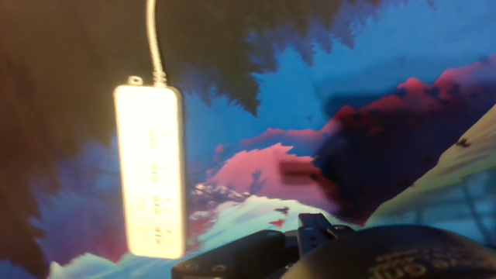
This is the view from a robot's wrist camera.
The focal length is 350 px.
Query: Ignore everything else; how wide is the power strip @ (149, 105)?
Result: 8 cm
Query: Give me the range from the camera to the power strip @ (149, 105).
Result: 40 cm
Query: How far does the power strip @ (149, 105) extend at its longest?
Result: 22 cm
